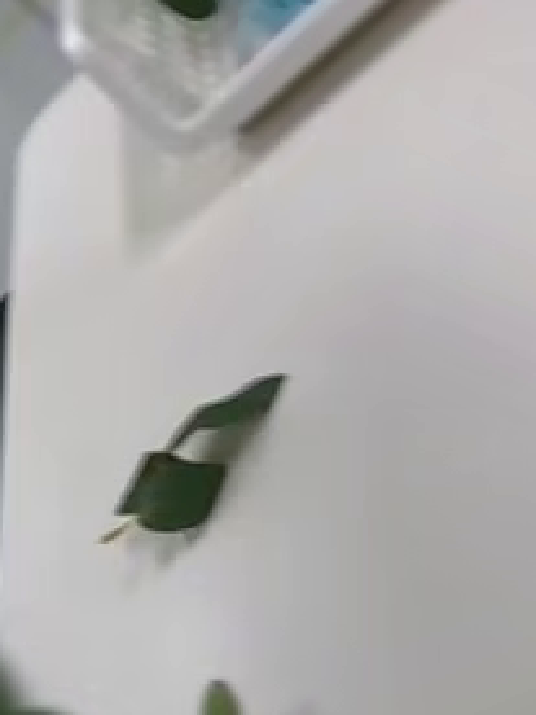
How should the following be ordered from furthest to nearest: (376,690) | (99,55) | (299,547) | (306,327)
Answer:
(99,55) → (306,327) → (299,547) → (376,690)

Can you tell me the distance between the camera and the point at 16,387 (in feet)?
2.386

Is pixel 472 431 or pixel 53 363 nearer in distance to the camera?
pixel 472 431

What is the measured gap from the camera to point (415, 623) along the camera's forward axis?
1.199 feet

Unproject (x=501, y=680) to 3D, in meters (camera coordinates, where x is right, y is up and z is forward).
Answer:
(0.077, -0.107, 0.326)

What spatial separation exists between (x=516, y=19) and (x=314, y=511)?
0.290m

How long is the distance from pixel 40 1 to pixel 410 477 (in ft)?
7.011

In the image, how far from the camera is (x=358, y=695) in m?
0.364

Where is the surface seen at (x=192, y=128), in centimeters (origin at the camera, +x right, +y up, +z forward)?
(-4.5, 14.1, 65.0)

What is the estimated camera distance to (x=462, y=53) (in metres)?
0.563

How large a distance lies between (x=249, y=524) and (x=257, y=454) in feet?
0.130

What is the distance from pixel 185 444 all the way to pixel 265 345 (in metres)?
0.067

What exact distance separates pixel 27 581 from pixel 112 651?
110mm

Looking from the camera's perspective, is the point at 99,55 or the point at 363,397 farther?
the point at 99,55

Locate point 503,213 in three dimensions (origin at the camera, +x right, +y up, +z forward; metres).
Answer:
(0.107, 0.065, 0.461)

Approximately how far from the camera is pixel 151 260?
0.688m

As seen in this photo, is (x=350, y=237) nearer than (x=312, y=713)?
No

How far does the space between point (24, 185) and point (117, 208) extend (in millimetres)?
218

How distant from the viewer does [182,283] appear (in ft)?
2.100

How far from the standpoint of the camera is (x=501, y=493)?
37.1cm

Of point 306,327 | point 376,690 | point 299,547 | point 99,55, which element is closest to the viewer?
point 376,690

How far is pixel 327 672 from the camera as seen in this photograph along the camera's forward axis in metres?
0.382

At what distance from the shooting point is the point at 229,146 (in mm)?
701
